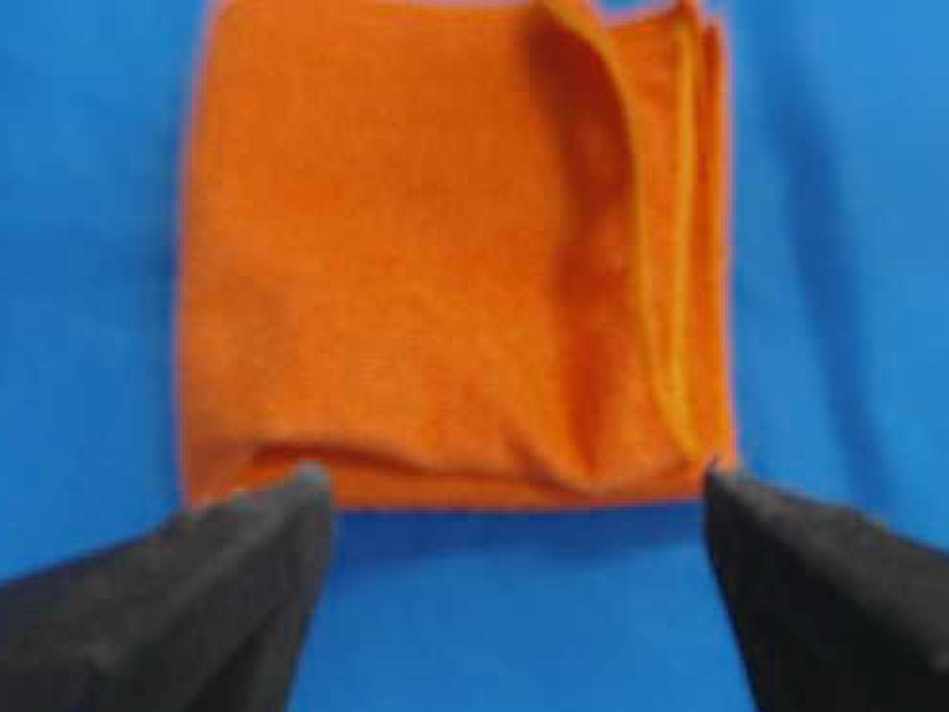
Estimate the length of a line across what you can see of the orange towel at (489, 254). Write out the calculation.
Actual size: about 14.8 cm
Endpoints: (183, 254), (725, 254)
Size in pixels = 725 - 183 = 542 px
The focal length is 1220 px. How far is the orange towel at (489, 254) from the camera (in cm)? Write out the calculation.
Depth = focal length * actual size / size in pixels = 1220 * 14.8 / 542 = 33.3 cm
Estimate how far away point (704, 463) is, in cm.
30.3
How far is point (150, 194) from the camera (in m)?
0.35
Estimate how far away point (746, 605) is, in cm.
13.6
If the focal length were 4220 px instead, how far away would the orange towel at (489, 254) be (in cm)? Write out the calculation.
Depth = focal length * actual size / size in pixels = 4220 * 14.8 / 542 = 115.2 cm
